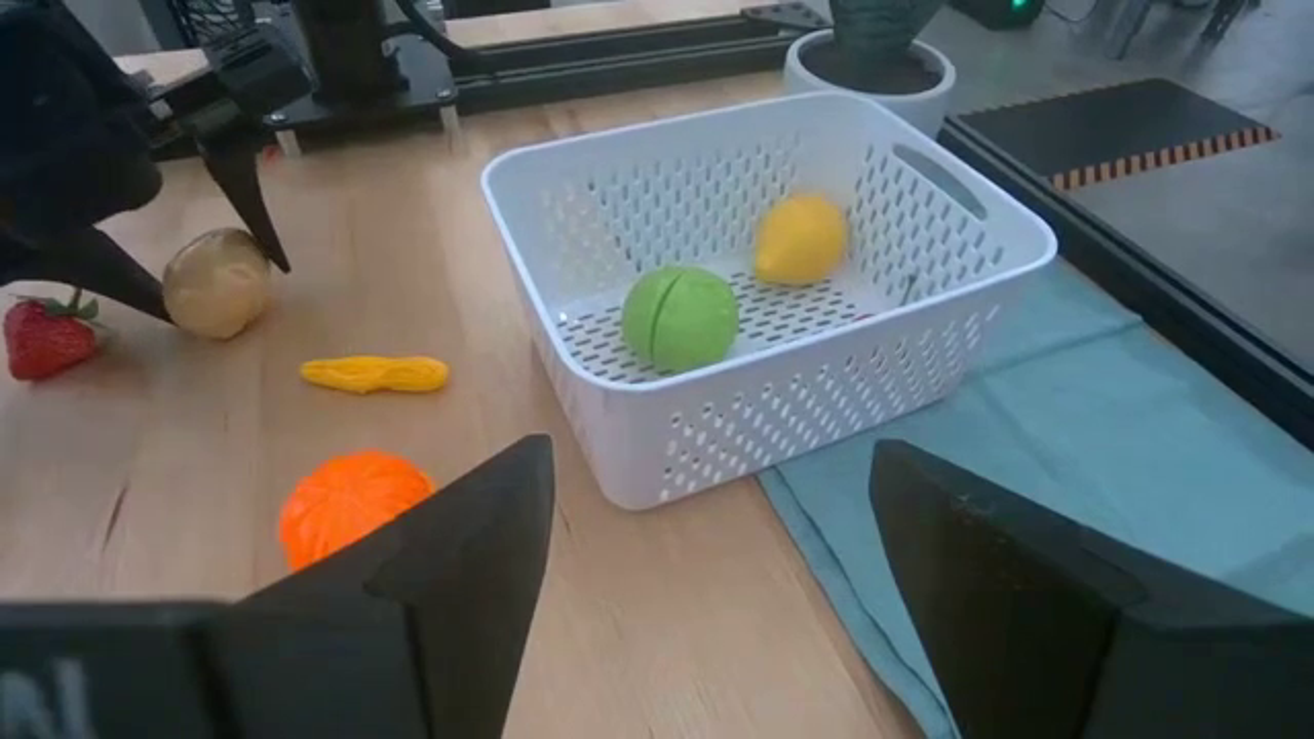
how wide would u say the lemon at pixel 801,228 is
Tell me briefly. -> Just about 0.045 m.
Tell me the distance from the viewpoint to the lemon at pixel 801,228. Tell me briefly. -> Close to 0.334 m.
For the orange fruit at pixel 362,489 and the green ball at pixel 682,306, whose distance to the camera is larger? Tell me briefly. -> The more distant is the green ball.
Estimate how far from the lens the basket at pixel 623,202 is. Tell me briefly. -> Close to 0.323 m.
